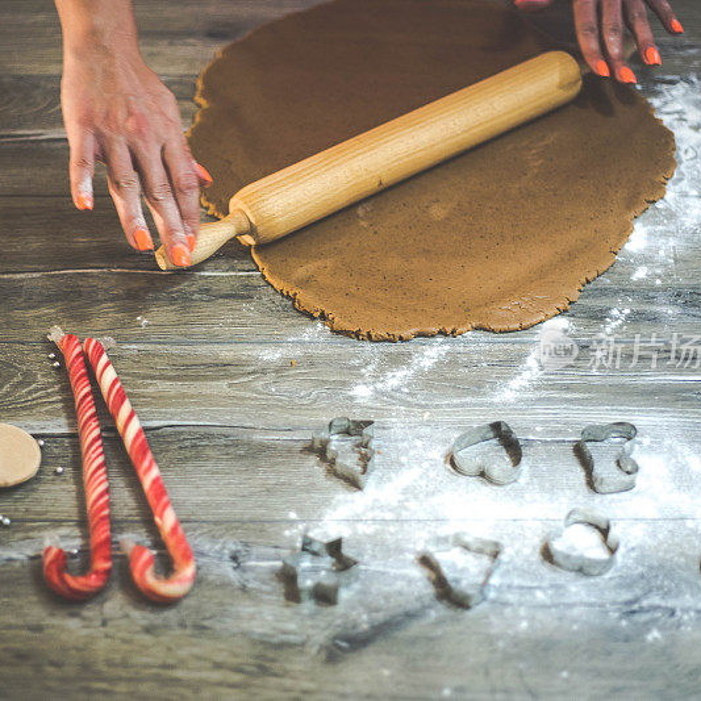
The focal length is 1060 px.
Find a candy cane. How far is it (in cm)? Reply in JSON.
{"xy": [90, 483], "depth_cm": 67.2}
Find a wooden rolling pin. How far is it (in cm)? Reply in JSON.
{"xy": [392, 154], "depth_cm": 83.9}
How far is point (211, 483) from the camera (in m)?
0.699
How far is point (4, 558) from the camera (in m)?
0.661
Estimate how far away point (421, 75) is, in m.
0.959
